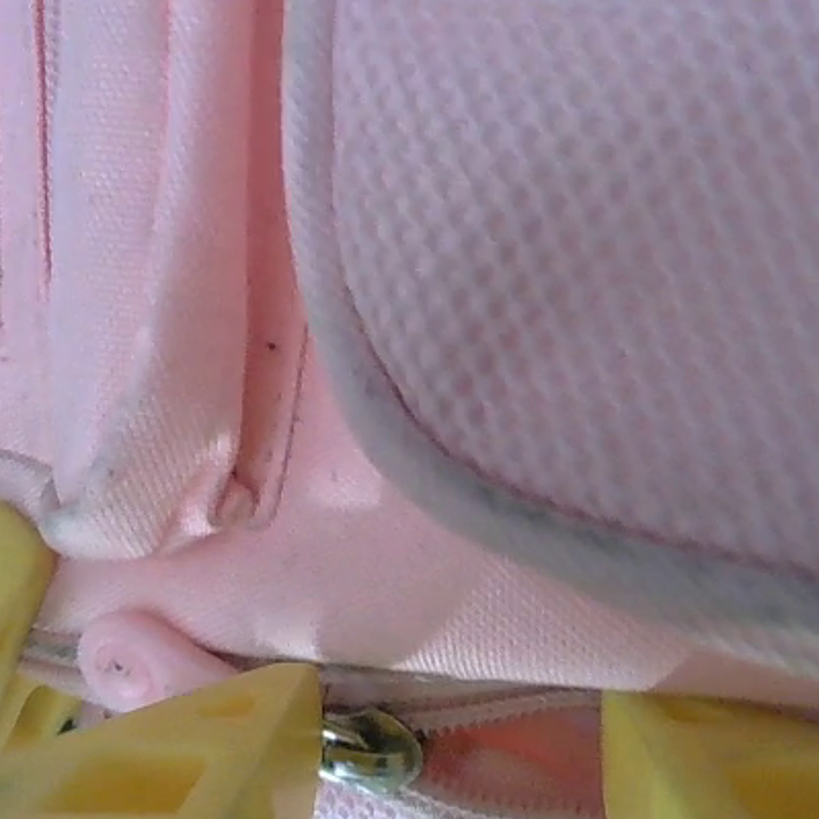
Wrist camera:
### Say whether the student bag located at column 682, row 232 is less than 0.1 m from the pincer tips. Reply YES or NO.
YES

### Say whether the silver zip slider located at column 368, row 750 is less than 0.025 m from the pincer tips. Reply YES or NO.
YES

